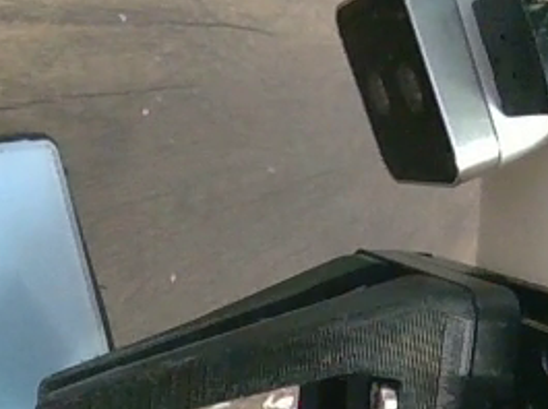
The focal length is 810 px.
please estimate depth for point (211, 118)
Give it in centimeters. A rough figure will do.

about 28 centimeters

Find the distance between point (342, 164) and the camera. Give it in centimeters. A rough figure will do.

about 36 centimeters

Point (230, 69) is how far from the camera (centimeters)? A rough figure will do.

about 29 centimeters

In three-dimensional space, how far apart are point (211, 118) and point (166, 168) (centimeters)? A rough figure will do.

about 3 centimeters

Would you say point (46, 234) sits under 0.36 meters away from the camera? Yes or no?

yes

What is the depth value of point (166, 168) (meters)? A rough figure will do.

about 0.25 meters

